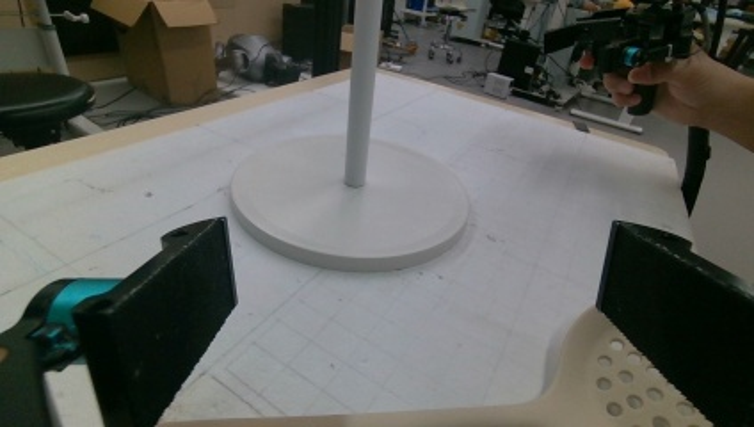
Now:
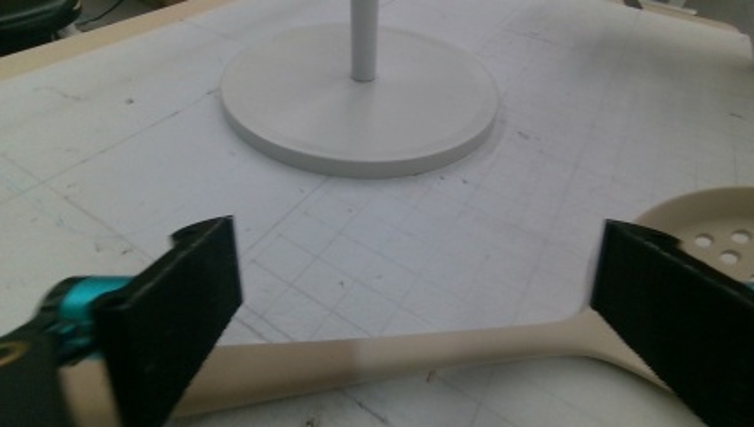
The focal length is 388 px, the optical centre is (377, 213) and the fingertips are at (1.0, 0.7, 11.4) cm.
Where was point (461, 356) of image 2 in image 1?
out of view
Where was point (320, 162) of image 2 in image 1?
[315, 256]
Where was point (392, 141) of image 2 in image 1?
[378, 240]
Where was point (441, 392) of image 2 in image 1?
out of view
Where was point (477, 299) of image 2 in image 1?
[450, 383]
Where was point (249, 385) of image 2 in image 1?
out of view
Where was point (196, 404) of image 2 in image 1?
out of view
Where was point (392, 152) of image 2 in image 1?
[378, 249]
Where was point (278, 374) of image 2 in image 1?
out of view
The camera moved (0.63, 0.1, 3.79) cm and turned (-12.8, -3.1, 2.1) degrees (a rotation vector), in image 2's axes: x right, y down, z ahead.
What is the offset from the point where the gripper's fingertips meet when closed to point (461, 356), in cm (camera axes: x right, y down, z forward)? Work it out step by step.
Match in image 1: out of view, so can't triangulate
Estimated depth ≈ 15.9 cm
Right of the camera = (x - centre x) × depth / focal length = (461 - 377) × 15.9 / 388 = 3.4 cm
Down from the camera = (y - centre y) × depth / focal length = (356 - 213) × 15.9 / 388 = 5.9 cm
From the fingertips = (right, down, depth) - fingertips = (3.4, 5.9, 15.9) - (1.0, 0.7, 11.4) = (2.4, 5.2, 4.5) cm
If I closed now, would that point be between the fingertips? no
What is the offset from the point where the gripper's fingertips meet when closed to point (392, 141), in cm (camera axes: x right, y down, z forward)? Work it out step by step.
Match in image 1: (378, 240)
Lens distortion: small
With the camera's turn undone = (378, 240) rotated by (12.8, 3.1, -2.1) degrees = (399, 152)
Shift in y = 152 - 141 = 11 px
Pixels from centre = 152 - 213 = -61 px
Depth = (focal length × move down - pixels from centre × move ahead) / shift = (388 × 0.1 - (-61) × 3.79) / 11 = (38.8 - (-231.19)) / 11 = 269.99 / 11 = 24.5 cm
Right of the camera = (x - centre x) × depth / focal length = (392 - 377) × 24.5 / 388 = 0.9 cm
Down from the camera = (y - centre y) × depth / focal length = (141 - 213) × 24.5 / 388 = -4.5 cm
From the fingertips = (right, down, depth) - fingertips = (0.9, -4.5, 24.5) - (1.0, 0.7, 11.4) = (-0.1, -5.2, 13.1) cm
If I closed now, would that point be between the fingertips? no
